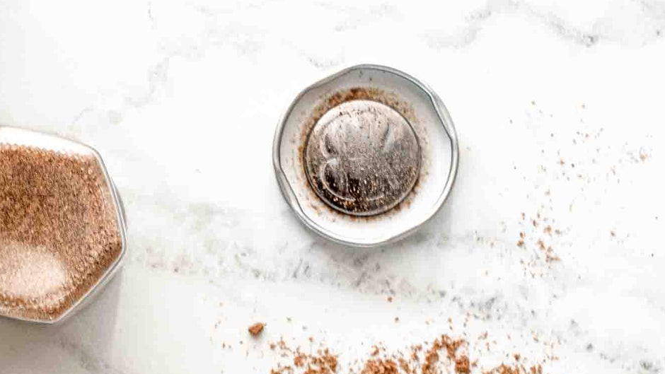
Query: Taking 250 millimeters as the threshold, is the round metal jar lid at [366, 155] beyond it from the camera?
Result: Yes
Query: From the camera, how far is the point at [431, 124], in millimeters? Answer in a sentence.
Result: The depth of the point at [431, 124] is 344 millimeters.
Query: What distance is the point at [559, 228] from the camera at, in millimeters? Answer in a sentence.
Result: In camera coordinates, the point at [559, 228] has a depth of 350 millimeters.
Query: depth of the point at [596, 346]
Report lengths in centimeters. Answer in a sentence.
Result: The point at [596, 346] has a depth from the camera of 35.1 centimeters.
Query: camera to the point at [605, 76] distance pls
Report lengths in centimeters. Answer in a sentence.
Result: From the viewpoint of this photo, the point at [605, 76] is 34.8 centimeters away.
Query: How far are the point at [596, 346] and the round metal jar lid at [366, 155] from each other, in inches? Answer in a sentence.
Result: The 3D distance between the point at [596, 346] and the round metal jar lid at [366, 155] comes to 3.2 inches.
